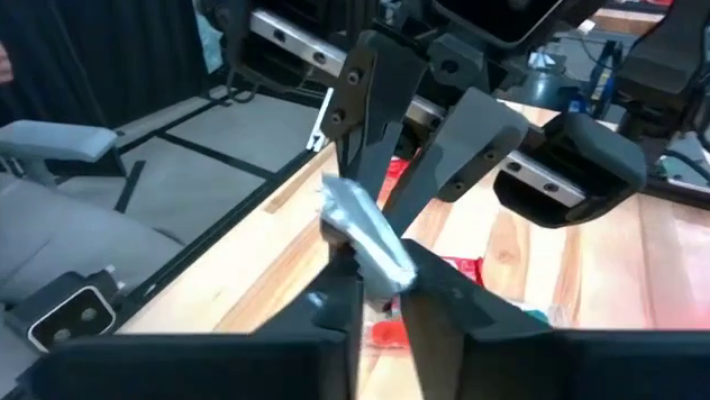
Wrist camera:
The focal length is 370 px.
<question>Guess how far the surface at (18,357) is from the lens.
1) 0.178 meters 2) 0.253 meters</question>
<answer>2) 0.253 meters</answer>
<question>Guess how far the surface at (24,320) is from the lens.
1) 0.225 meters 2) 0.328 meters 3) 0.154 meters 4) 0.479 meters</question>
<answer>1) 0.225 meters</answer>
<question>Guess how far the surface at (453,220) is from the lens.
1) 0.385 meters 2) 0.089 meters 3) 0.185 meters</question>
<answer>1) 0.385 meters</answer>
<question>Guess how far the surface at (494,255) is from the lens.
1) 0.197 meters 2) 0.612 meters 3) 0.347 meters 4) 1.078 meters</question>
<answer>3) 0.347 meters</answer>
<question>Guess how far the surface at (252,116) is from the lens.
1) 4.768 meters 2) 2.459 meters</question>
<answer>2) 2.459 meters</answer>
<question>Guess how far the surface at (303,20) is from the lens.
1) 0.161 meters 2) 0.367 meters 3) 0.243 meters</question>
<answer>1) 0.161 meters</answer>
